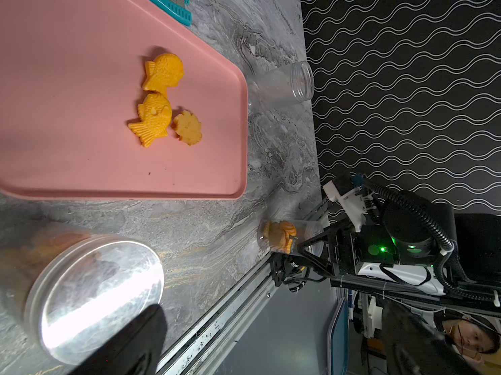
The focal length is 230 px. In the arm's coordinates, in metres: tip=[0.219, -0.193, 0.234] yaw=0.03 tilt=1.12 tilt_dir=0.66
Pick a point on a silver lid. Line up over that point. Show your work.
Silver lid: pixel (97, 296)
Going straight down, the gripper lands at: (275, 318)
Offset right in the picture ≈ -0.026 m
Offset up in the picture ≈ -0.001 m
Picture right, in the arm's axes = (cos(yaw), sin(yaw)) = (cos(0.03), sin(0.03)) = (1.000, 0.030)
Picture up, in the arm's axes = (-sin(yaw), cos(yaw)) = (-0.030, 1.000)
Move = offset right × picture right + offset up × picture up = -0.026 × (1.000, 0.030) + (-0.001) × (-0.030, 1.000) = (-0.026, -0.002) m
New position = tip + move = (0.219, -0.193) + (-0.026, -0.002) = (0.193, -0.195) m
Distance to move = √((-0.026)² + (-0.002)²) = 0.026 m
Lined up already (within 0.02 m)? 0.026 ≥ 0.02, so no
